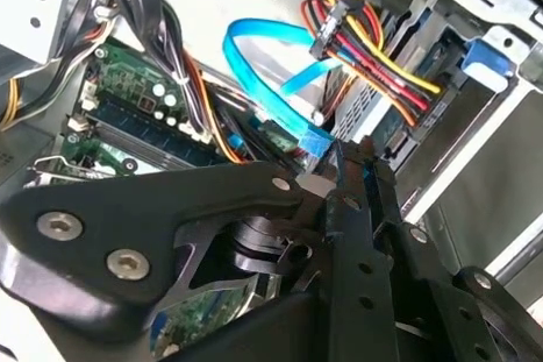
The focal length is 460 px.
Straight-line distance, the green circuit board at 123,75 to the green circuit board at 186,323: 24.1 centimeters.
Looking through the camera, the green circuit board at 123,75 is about 31.0 centimeters away.
